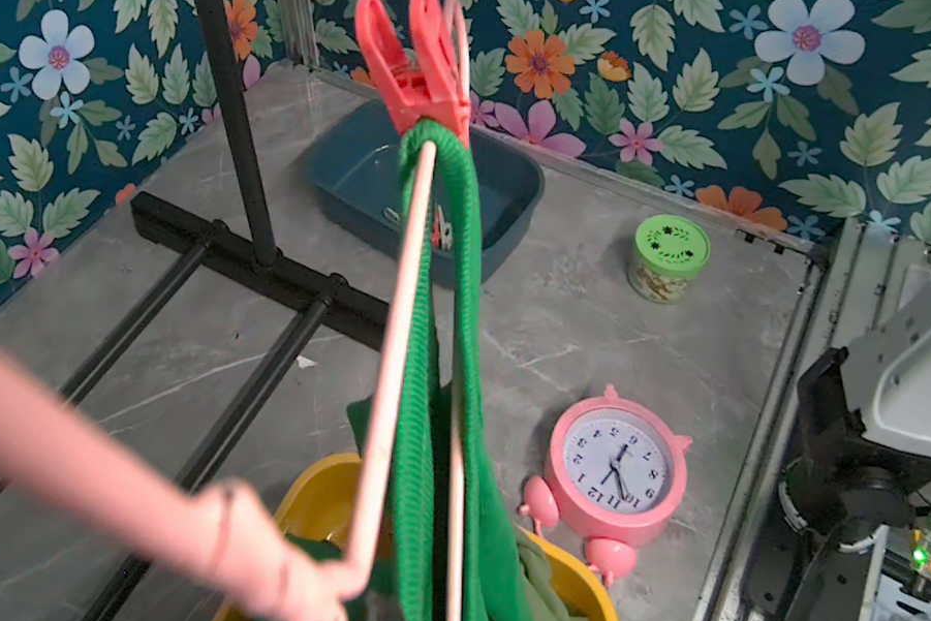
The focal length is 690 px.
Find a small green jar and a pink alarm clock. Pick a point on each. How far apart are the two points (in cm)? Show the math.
Small green jar: pixel (669, 252), depth: about 67.2 cm
Pink alarm clock: pixel (614, 485), depth: about 56.4 cm
Difference in the image plane: about 19.9 cm
Depth difference = 67.2 - 56.4 = 10.8 cm
Total distance = sqrt(difference in the image plane^2 + depth difference^2) = sqrt(19.9^2 + 10.8^2) = 22.6 cm
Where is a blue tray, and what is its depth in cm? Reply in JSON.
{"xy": [351, 162], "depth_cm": 84.4}
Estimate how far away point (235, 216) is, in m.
0.84
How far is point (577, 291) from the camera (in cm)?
72.4
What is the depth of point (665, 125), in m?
0.80
